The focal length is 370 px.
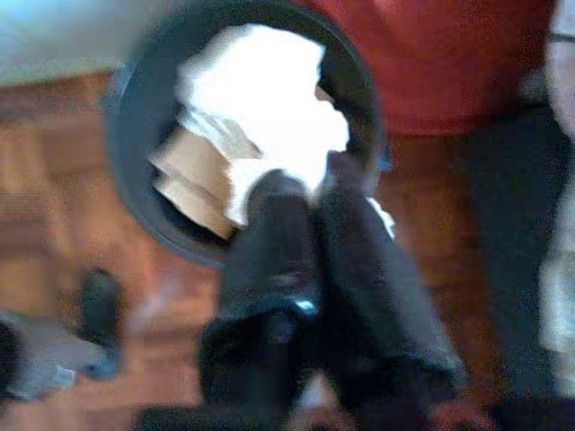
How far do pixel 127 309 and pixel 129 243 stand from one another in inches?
4.76

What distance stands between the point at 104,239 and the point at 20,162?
7.80 inches

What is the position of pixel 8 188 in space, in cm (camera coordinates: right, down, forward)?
(-49.5, -4.3, 63.6)

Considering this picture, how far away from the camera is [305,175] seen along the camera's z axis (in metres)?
0.083

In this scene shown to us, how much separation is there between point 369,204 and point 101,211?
2.225 feet

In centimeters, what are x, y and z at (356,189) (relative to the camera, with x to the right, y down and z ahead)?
(1.5, -0.5, 7.6)

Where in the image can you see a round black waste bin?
(144, 135)

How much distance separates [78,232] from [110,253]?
0.068m

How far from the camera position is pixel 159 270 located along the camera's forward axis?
0.660 m

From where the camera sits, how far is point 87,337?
59.3 centimetres

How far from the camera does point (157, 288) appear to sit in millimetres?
660

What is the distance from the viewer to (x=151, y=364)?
664 mm

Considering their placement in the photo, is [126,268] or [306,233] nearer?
[306,233]

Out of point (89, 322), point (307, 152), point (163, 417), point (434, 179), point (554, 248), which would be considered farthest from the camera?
point (434, 179)

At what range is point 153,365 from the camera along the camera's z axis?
0.665 meters

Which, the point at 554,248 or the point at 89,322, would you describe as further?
the point at 89,322

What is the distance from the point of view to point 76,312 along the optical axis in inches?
25.62

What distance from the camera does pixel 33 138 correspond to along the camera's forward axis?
2.080ft
